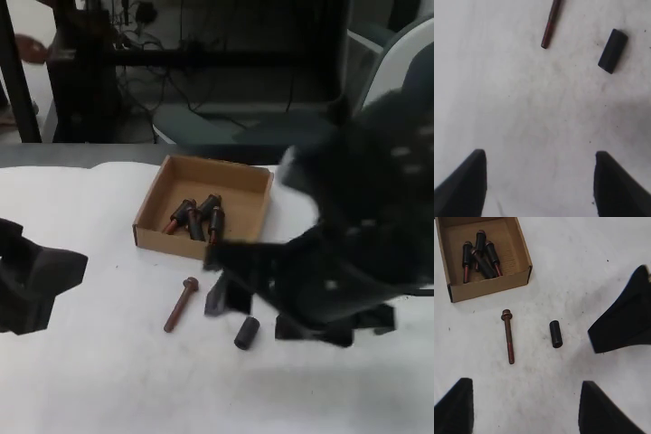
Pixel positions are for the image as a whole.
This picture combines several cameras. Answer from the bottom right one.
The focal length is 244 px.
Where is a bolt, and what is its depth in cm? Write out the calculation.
Pixel: (509, 339)
Opposite edges: (506, 309), (508, 362)
Span in pixels = sqrt((508 - 506)^2 + (362 - 309)^2) = 53 px
Actual span: about 7.9 cm
Depth = focal length * actual span / span in pixels = 244 * 7.9 / 53 = 36.4 cm
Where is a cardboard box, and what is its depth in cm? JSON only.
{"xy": [490, 287], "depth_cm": 36.9}
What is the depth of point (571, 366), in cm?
35.6
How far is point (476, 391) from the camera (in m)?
0.33
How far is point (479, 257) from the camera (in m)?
0.39
